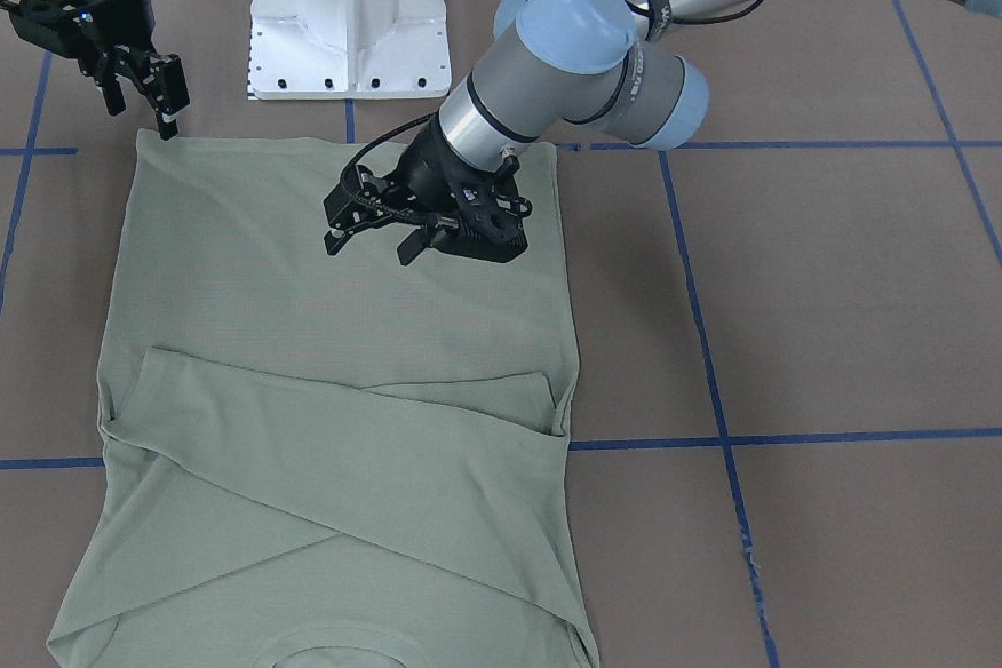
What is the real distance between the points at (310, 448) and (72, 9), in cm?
49.3
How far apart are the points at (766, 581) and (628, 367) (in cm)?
25.9
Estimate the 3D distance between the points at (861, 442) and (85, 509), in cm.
82.6
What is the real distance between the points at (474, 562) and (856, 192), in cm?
69.1
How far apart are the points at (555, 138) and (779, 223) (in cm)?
29.7
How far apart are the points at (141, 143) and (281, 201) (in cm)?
18.8
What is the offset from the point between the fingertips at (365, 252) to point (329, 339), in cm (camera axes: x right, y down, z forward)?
-4.5, 8.5, 10.3
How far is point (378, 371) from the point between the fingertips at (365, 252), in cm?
15.3
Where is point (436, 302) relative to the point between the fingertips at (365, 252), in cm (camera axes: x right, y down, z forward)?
7.4, 4.2, 12.8
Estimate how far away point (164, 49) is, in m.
1.060
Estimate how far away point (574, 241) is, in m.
0.960
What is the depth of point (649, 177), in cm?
100.8
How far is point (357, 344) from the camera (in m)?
0.884
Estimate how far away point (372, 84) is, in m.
1.020
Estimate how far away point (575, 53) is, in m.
0.548
